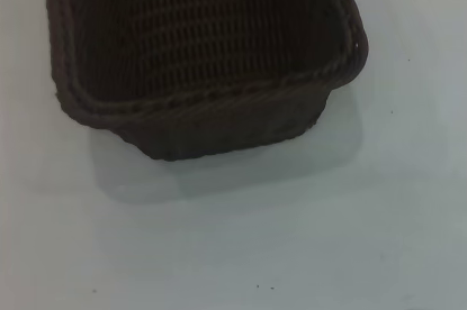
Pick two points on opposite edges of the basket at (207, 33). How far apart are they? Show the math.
True size ≈ 18.7 cm
Opposite edges: (51, 38), (365, 38)
Size in the image = 365 − 51 = 314 px
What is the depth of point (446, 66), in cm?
56.9
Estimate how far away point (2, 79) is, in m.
0.543
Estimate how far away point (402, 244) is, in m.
0.483
